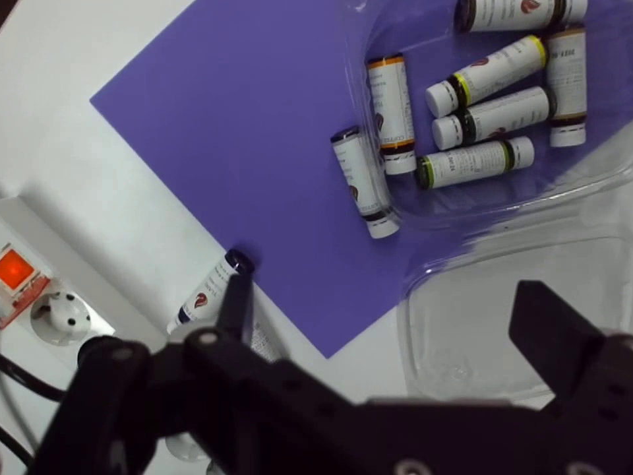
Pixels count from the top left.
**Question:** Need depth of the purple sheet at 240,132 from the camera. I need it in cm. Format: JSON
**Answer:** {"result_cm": 33.9}

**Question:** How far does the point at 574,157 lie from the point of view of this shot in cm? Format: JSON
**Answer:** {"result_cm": 36.0}

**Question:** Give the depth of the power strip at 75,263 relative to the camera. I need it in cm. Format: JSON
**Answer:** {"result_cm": 33.7}

